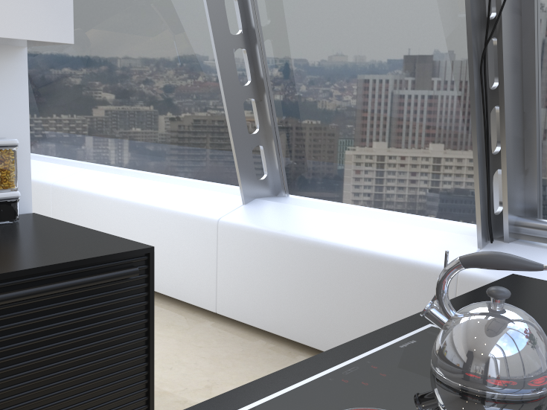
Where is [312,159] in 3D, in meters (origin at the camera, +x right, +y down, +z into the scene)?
(0.23, -0.27, 3.94)

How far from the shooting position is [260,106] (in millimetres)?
4017

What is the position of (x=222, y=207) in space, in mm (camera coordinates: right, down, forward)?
(-316, 19, 4054)

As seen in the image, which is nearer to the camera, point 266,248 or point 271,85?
point 266,248

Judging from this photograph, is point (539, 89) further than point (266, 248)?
No

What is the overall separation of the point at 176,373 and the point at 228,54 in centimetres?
178

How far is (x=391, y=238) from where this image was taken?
3270 mm

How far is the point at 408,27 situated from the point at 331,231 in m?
1.08

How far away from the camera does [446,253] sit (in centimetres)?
125

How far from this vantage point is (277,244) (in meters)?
3.59

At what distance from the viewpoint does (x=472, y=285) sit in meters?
2.83

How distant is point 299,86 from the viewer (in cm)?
379

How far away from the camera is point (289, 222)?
368 cm

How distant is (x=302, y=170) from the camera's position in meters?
4.03

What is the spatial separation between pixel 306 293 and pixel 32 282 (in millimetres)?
1839

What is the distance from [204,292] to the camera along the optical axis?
13.3 ft

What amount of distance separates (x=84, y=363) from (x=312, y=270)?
161 cm

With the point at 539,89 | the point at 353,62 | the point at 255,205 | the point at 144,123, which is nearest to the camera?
the point at 539,89

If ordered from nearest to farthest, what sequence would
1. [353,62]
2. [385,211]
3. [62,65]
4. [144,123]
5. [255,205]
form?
[353,62] < [385,211] < [255,205] < [144,123] < [62,65]

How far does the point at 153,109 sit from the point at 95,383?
303cm

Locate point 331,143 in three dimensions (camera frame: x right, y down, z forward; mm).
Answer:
(333, -350, 3795)

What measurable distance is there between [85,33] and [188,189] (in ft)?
5.16

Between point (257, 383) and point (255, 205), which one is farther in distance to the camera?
point (255, 205)
